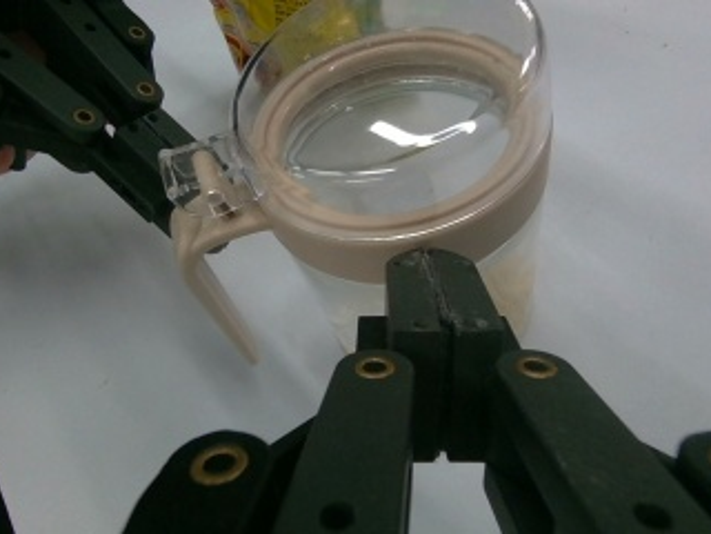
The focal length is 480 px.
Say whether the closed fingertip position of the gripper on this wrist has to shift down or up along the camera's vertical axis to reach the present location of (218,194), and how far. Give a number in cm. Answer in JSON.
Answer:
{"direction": "up", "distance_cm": 2.3}

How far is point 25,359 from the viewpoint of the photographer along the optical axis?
0.779 ft

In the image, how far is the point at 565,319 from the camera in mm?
179

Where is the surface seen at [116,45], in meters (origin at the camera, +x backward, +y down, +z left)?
(-0.169, -0.075, 0.081)

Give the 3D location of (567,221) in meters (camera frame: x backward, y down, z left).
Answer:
(-0.204, -0.020, -0.092)

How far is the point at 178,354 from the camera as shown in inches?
8.54

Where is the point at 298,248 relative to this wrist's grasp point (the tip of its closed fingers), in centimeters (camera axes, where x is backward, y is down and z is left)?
(-0.6, -1.1, 3.0)

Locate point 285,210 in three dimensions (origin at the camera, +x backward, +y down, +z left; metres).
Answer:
(-0.106, -0.012, 0.015)

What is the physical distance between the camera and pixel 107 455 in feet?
0.65

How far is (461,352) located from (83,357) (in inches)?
8.31

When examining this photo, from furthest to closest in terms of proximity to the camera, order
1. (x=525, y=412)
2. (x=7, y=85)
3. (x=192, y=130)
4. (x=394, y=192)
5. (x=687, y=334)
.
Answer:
(x=192, y=130), (x=687, y=334), (x=7, y=85), (x=394, y=192), (x=525, y=412)

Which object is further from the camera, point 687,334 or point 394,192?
point 687,334

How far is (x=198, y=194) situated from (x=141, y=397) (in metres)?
0.13

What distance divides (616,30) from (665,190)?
4.87 inches

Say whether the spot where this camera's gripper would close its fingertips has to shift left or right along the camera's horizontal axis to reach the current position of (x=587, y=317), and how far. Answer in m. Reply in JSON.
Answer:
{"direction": "right", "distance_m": 0.072}

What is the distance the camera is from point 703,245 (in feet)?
0.59

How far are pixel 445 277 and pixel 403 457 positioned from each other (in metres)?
0.04

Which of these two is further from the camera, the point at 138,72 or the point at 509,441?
the point at 138,72

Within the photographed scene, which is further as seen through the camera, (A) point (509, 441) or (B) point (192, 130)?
(B) point (192, 130)

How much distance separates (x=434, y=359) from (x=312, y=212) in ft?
0.15

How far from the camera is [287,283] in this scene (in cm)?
22.4

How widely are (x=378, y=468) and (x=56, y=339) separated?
0.778ft

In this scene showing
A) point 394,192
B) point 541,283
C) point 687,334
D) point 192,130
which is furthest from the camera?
point 192,130

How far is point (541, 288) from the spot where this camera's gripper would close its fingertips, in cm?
9.7

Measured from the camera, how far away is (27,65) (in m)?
0.15

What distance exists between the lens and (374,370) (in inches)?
2.89

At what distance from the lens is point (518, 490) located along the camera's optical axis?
0.07 meters
